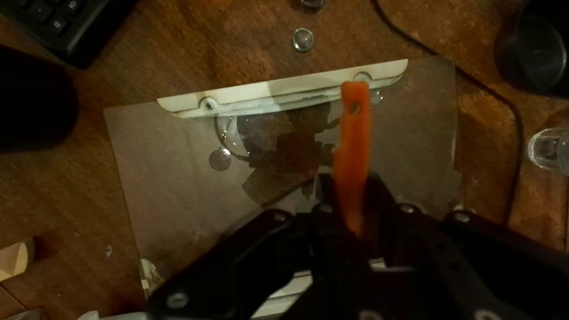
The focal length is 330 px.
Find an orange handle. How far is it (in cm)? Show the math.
Location: (352, 151)
Opposite edges: (334, 156), (369, 159)
Apparent size = √((369 - 334)² + (159 - 156)²) = 35 px
Physical size ≈ 1.6 cm
Distance = focal length × physical size / apparent size = 330 × 1.6 / 35 = 15.1 cm
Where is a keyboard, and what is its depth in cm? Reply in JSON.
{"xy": [72, 26], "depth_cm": 25.4}
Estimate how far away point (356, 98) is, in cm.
14.5
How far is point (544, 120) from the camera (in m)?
0.308
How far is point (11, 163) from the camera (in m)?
0.280
